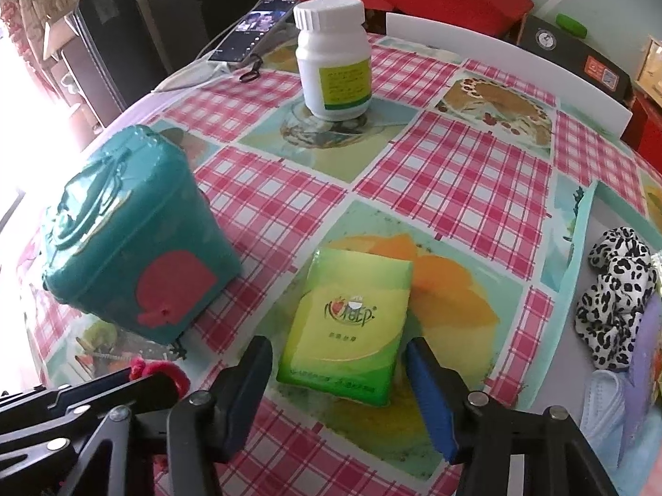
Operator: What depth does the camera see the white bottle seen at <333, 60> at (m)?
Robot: 0.168 meters
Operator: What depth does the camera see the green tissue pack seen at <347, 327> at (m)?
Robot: 0.114 meters
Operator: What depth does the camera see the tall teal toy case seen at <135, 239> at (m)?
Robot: 0.085 meters
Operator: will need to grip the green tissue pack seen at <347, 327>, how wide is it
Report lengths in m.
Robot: 0.045 meters
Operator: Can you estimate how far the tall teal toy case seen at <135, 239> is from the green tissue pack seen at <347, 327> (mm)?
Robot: 88 millimeters
